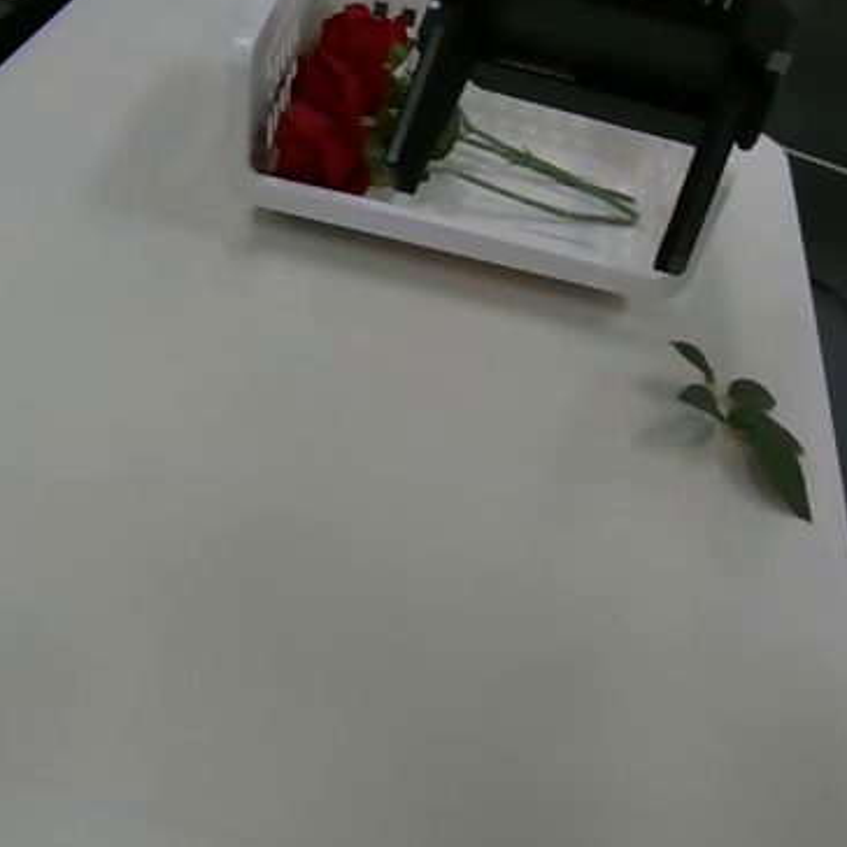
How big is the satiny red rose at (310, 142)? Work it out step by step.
Real size ~ 7.0 cm
Edges: (275, 134), (363, 156)
Size in the image = sqrt((363 - 275)**2 + (156 - 134)**2) = 91 px
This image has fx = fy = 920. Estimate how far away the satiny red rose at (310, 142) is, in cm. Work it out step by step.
Distance = focal length * real size / size in the image = 920 * 7.0 / 91 = 70.8 cm
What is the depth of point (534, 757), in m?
0.468
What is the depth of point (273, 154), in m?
0.714
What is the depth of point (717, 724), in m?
0.501
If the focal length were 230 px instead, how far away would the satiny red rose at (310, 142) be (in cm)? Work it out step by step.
Distance = focal length * real size / size in the image = 230 * 7.0 / 91 = 17.7 cm
